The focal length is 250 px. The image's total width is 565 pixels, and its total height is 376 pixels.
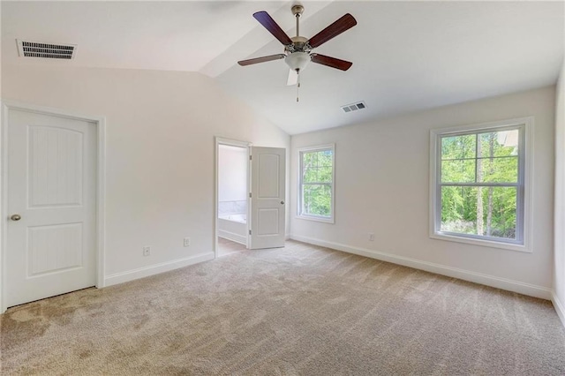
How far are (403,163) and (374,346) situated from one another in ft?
9.41

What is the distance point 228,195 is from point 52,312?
4.78 m

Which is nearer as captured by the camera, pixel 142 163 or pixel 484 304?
pixel 484 304

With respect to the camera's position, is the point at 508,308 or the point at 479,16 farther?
the point at 508,308

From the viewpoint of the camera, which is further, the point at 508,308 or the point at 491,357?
the point at 508,308

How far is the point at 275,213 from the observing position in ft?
16.4

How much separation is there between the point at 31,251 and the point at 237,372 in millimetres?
2589

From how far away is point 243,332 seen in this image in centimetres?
218

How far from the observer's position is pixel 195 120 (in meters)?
3.91

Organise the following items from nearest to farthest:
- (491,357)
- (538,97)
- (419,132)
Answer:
(491,357)
(538,97)
(419,132)

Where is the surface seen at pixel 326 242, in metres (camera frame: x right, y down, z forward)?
(0.87, 1.08, 5.04)

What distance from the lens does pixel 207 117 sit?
13.3ft

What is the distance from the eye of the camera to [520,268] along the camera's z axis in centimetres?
304

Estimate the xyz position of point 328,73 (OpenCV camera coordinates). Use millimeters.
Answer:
(627, -1547, 3410)

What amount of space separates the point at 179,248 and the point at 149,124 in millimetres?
1817

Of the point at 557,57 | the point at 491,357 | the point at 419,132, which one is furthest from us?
the point at 419,132

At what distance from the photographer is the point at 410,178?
12.9 ft

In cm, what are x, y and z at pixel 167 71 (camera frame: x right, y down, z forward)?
(-162, -163, 354)

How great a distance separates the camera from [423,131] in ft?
12.5

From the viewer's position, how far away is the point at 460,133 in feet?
11.6

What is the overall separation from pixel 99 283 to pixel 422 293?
12.7ft

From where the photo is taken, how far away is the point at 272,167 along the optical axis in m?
4.97

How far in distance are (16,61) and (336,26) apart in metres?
3.04
